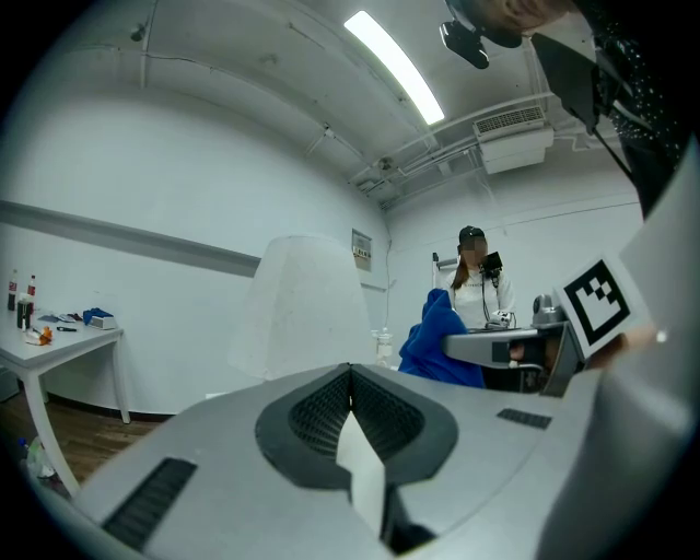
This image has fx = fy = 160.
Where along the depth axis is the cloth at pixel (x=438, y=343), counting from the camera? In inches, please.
Roughly 7.0 inches from the viewpoint.
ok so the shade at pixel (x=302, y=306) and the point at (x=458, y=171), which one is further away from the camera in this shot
Probably the point at (x=458, y=171).
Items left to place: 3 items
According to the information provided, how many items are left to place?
3 items
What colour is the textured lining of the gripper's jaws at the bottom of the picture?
The textured lining of the jaws is black.
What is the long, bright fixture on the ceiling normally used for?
It is normally used to illuminate the room.
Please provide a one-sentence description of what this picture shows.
A wide-angle view over a grey gripper with dark jaws shows a white-walled room containing a pale, tapered object resembling a lampshade, a white table with assorted items, and two people, one of whom wears a dark cap.
